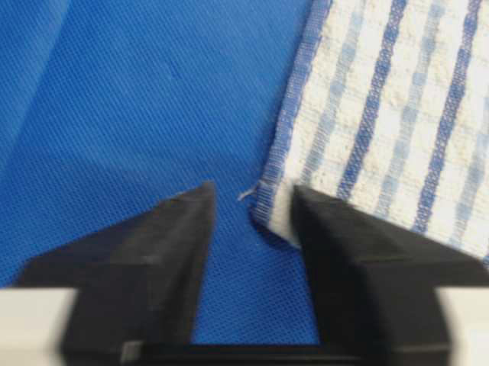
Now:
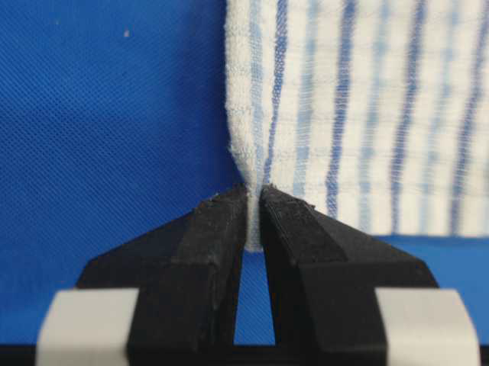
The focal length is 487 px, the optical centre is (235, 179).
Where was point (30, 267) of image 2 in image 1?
out of view
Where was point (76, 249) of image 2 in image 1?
out of view
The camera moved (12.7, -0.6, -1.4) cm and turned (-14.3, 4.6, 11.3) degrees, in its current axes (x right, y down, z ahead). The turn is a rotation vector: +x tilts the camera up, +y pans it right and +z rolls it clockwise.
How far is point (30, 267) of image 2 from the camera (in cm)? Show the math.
Match in image 1: out of view, so can't triangulate
Estimated depth ≈ 18.4 cm
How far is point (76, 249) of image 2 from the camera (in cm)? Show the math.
Match in image 1: out of view, so can't triangulate
Estimated depth ≈ 18.4 cm
